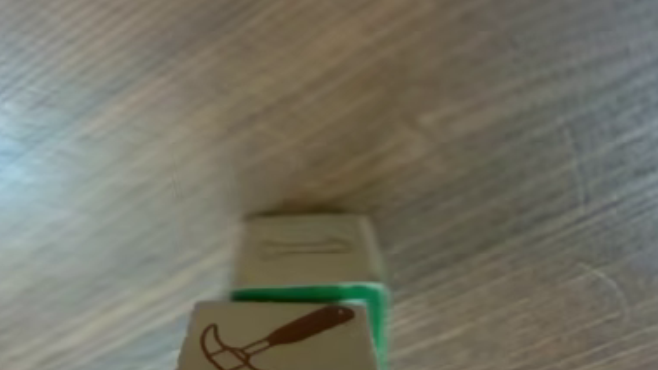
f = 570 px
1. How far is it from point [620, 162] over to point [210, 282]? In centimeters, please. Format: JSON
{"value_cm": 9.6}
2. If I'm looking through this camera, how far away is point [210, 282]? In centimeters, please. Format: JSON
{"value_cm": 13.5}
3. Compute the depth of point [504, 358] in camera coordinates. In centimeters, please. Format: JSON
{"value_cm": 14.9}
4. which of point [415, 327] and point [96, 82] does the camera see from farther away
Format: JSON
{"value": "point [415, 327]"}
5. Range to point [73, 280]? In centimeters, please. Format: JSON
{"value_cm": 13.2}
